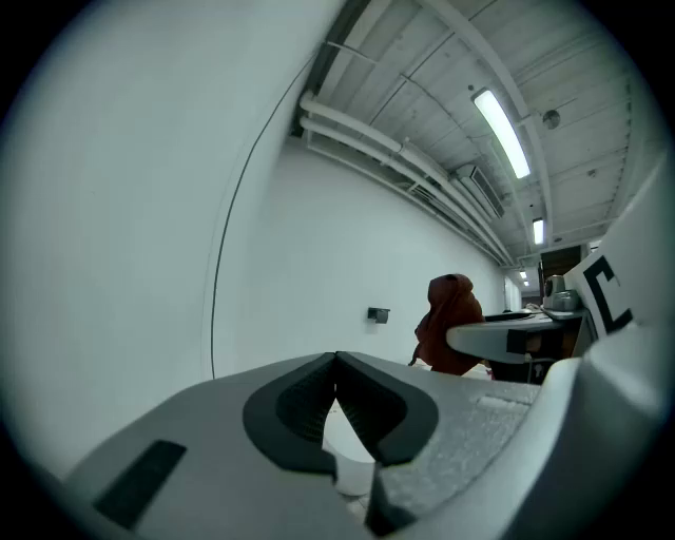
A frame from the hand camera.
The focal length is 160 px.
Estimate depth: pixel [280, 193]. (in feet) Format: JSON
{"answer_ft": 4.0}
Is the camera closer to pixel [391, 235] than to pixel [442, 207]? Format: JSON
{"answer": true}
From the camera, how far is pixel [352, 252]? (in feet) Format: JSON
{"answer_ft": 4.7}
closer to camera: pixel [289, 277] or pixel [406, 185]? Format: JSON
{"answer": "pixel [289, 277]"}
Estimate depth: pixel [251, 226]. (in feet) Format: JSON
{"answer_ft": 3.2}
